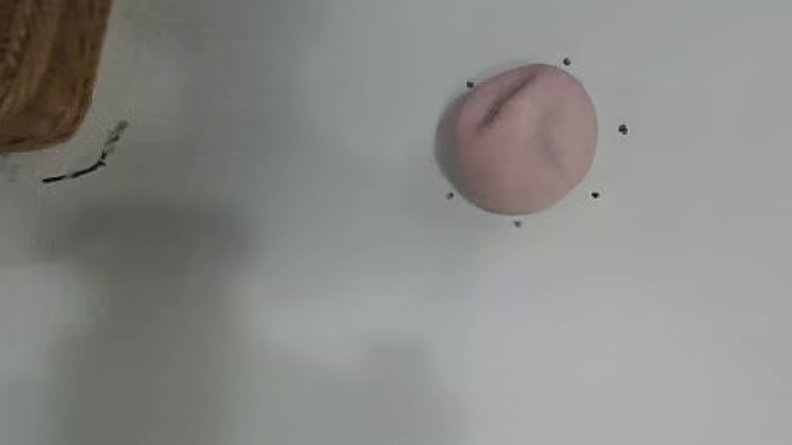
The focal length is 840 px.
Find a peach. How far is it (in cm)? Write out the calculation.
Pixel: (518, 137)
Edges: (446, 178), (593, 105)
Span in pixels = √((593 - 446)² + (178 - 105)²) = 164 px
Real span ≈ 7.6 cm
Distance from the camera = focal length · real span / span in pixels = 840 · 7.6 / 164 = 38.9 cm
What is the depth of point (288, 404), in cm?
37.5
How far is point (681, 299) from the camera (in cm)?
38.1
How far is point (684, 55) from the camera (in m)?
0.415
